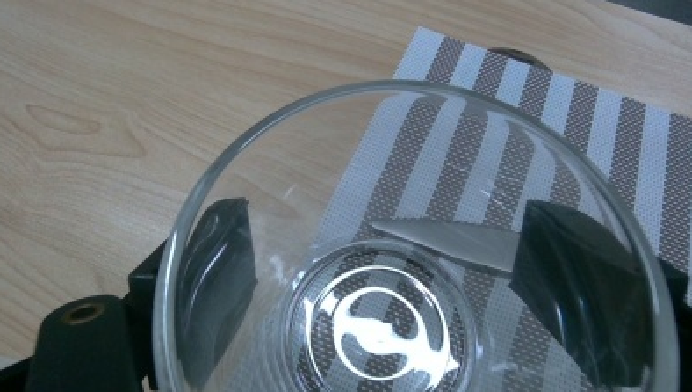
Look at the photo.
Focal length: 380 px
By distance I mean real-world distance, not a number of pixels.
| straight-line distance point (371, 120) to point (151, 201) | 95 millimeters |
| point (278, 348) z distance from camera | 105 millimeters |
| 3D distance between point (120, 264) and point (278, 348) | 76 millimeters |
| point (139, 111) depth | 170 millimeters |
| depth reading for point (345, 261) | 125 millimeters |
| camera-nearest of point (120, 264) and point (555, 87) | point (120, 264) |
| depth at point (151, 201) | 152 millimeters |
